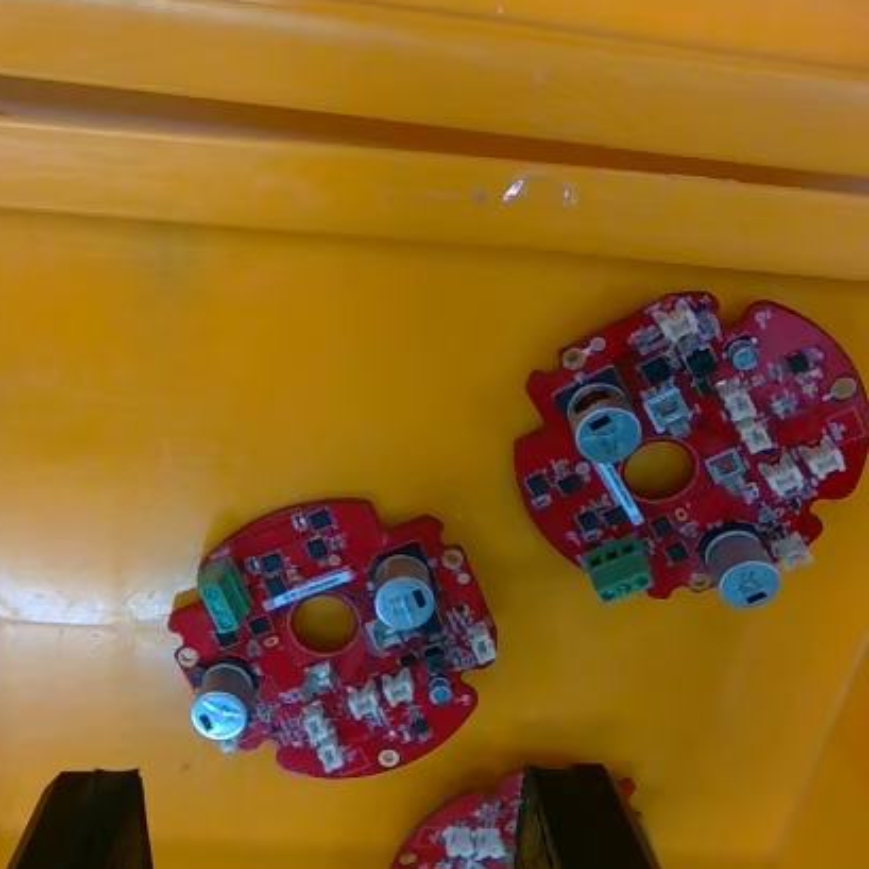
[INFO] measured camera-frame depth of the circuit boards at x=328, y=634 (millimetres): 252
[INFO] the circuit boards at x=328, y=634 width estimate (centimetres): 9.2
